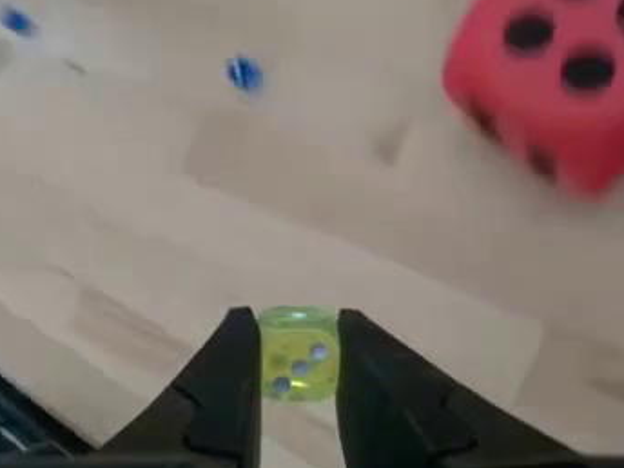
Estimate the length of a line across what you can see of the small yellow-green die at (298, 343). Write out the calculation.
Physical size ≈ 1.7 cm
Opposite edges: (297, 308), (302, 400)
Size in pixels = √((302 − 297)² + (400 − 308)²) = 92 px
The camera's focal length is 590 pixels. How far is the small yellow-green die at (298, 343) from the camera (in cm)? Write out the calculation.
Depth = focal length × physical size ÷ size in pixels = 590 × 1.7 ÷ 92 = 10.9 cm
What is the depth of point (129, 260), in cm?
38.8
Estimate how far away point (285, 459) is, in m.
0.320
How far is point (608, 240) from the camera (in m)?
0.258
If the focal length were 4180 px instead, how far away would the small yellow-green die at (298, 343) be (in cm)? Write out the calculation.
Depth = focal length × physical size ÷ size in pixels = 4180 × 1.7 ÷ 92 = 77.2 cm
